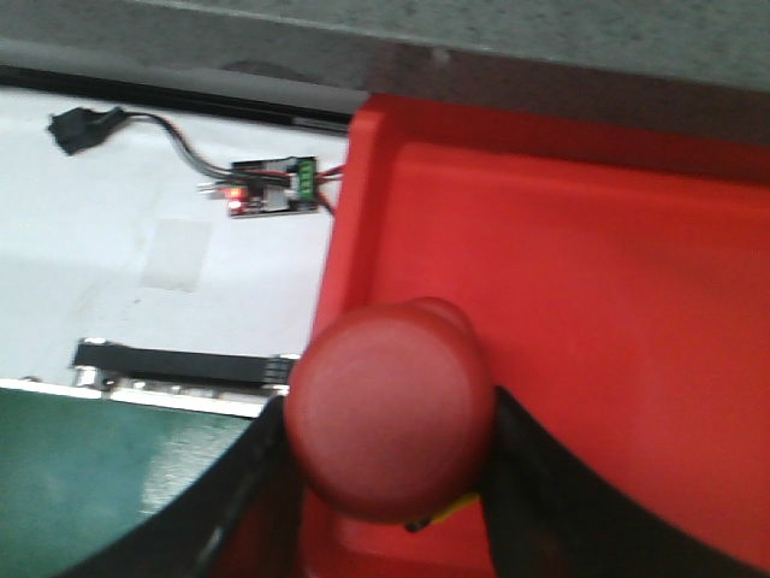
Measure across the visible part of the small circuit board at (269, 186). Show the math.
Real size ≈ 6.5 cm
Edges: (205, 192), (316, 183)
Size in pixels = sqrt((316 - 205)^2 + (192 - 183)^2) = 111 px
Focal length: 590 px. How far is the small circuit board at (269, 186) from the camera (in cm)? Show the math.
Depth = focal length * real size / size in pixels = 590 * 6.5 / 111 = 34.5 cm
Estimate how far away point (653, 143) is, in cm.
30.3
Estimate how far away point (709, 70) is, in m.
0.256
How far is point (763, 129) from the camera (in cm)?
27.4
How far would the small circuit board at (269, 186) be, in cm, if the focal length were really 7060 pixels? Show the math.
Depth = focal length * real size / size in pixels = 7060 * 6.5 / 111 = 413.4 cm
